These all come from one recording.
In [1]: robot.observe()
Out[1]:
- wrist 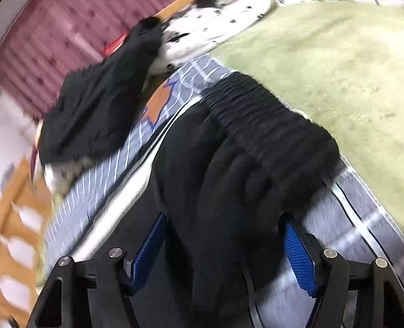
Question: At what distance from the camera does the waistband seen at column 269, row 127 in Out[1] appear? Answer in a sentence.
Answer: I'd say 123 mm.

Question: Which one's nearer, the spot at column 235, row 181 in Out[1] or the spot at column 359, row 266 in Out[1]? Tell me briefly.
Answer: Should be the spot at column 359, row 266 in Out[1].

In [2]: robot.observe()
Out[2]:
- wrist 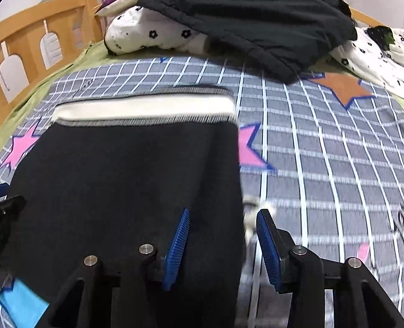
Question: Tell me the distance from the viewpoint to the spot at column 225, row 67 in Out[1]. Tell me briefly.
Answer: 282 mm from the camera.

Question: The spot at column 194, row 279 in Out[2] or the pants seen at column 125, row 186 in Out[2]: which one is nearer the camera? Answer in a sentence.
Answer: The spot at column 194, row 279 in Out[2] is in front.

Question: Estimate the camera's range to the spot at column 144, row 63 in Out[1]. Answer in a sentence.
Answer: Its depth is about 494 mm.

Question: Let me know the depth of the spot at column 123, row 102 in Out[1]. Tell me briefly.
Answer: 457 mm or so.

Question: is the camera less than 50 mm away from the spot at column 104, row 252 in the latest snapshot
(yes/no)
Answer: no

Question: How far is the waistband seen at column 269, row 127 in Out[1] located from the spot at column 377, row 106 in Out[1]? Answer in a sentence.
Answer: It comes to 108 mm.

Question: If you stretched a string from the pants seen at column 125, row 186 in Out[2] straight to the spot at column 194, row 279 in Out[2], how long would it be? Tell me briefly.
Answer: 89 mm or so.

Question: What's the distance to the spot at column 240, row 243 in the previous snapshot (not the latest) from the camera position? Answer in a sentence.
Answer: Its depth is about 101 mm.

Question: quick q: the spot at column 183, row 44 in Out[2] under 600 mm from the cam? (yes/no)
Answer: yes

